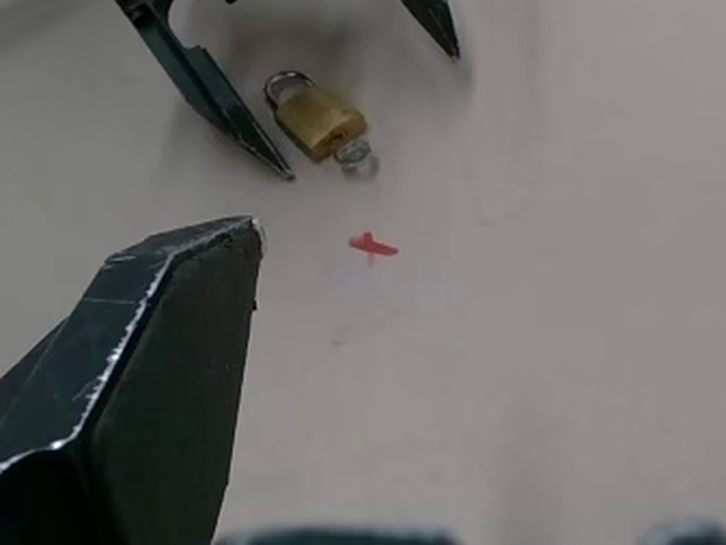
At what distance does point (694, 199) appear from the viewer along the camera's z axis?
0.248 m

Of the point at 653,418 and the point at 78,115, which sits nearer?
the point at 653,418

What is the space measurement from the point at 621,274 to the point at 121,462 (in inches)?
7.75

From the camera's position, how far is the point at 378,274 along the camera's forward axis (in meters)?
0.252

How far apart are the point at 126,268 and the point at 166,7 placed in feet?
0.715

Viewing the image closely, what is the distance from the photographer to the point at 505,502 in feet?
0.695

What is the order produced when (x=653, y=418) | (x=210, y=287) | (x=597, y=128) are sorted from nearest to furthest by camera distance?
(x=210, y=287), (x=653, y=418), (x=597, y=128)

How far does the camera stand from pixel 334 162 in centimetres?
27.6

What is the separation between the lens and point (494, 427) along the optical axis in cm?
22.2

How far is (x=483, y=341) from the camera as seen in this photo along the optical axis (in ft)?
0.771

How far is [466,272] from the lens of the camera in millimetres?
248

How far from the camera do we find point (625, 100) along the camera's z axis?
0.897 feet

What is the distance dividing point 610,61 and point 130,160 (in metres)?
0.167

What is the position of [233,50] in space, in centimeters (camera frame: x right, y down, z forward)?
(-4.6, -8.1, 30.9)

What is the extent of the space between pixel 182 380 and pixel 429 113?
0.219 metres

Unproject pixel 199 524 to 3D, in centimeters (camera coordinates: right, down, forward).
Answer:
(-1.4, 2.2, 7.9)

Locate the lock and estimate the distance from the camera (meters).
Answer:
(317, 119), 0.276 meters

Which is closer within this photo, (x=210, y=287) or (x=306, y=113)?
(x=210, y=287)
